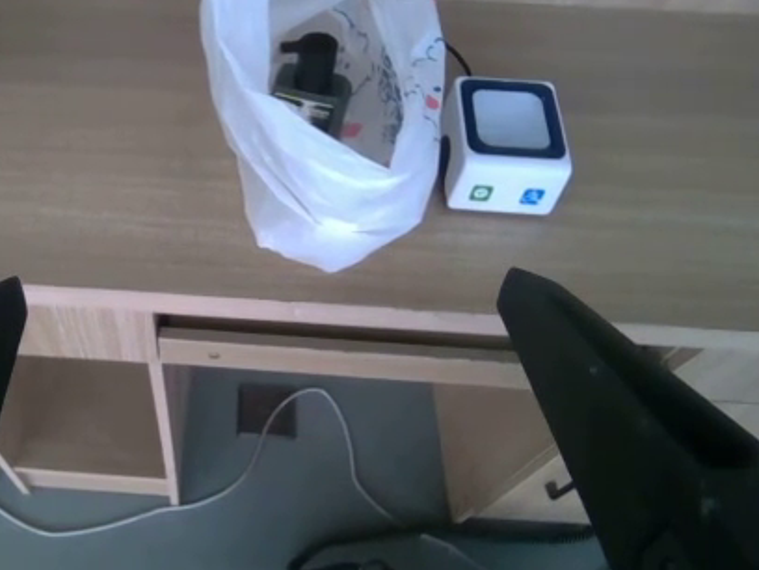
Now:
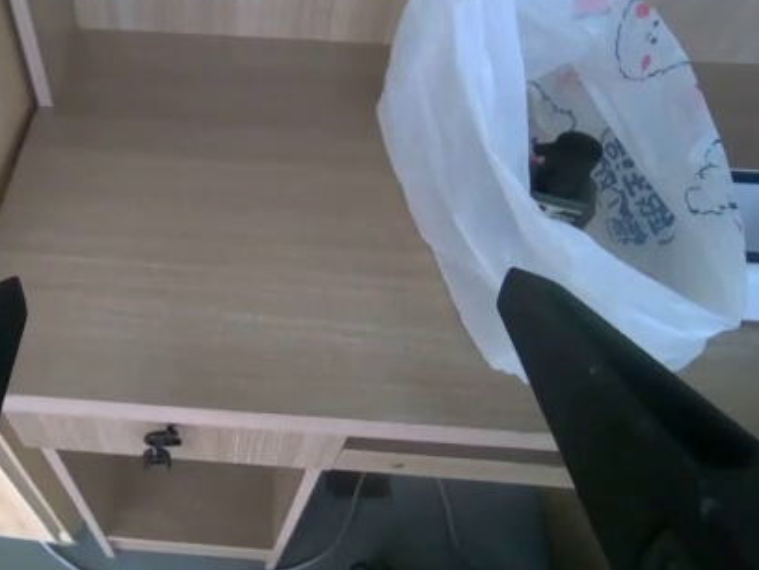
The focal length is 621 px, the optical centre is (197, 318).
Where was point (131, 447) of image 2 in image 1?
out of view
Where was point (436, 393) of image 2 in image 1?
[214, 270]
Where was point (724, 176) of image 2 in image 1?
[439, 67]
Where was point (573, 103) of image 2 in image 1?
[365, 25]
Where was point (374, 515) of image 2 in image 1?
[279, 454]
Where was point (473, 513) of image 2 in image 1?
[373, 452]
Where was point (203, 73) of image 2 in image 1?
[64, 15]
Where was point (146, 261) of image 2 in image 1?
out of view
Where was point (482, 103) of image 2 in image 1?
[227, 4]
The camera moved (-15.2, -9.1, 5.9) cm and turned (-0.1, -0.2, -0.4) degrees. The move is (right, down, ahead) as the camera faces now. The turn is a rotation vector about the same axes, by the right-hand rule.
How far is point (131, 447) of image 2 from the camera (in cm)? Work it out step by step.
Same point in image 1: out of view, so can't triangulate
Depth by eye ≈ 51.2 cm
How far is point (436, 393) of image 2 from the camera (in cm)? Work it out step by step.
Same point in image 1: (214, 270)
Lens distortion: small
With the camera's turn undone = (214, 270) rotated by (0.1, 0.2, 0.4) degrees = (217, 269)
Disparity in x = 217 - 436 = -219 px
Pixels from centre = 217 - 197 = 20 px
Depth = (focal length · move right - pixels from centre · move ahead) / disparity = (621 · (-15.2) - 20 · 5.9) / (-219) = (-9439.2 - 118) / (-219) = -9557.2 / (-219) = 43.6 cm
